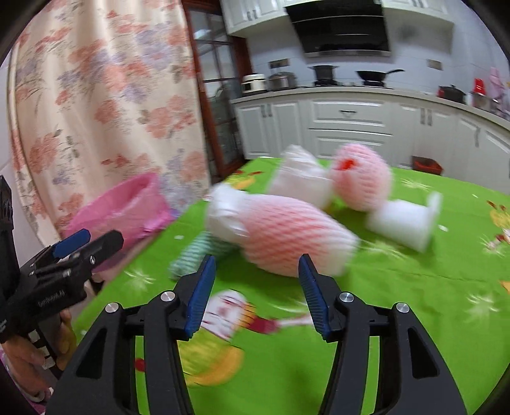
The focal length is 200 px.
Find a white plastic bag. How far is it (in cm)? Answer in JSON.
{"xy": [300, 177], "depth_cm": 22.3}
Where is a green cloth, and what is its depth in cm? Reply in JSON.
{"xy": [275, 363], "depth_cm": 12.7}
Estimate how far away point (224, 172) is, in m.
2.094
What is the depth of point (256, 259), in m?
0.201
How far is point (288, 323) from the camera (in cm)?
15.7
